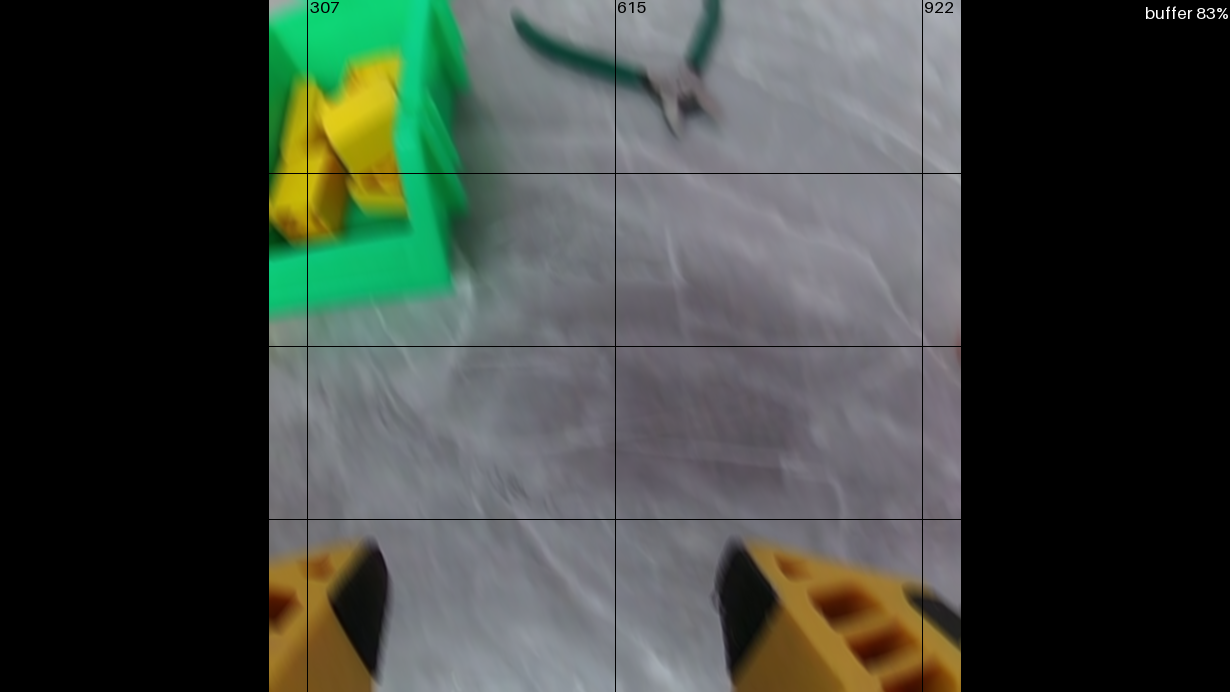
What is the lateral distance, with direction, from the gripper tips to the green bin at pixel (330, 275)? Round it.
About 0.10 metres to the left.

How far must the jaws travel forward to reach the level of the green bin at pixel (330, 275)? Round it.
0.15 metres from the fingertips.

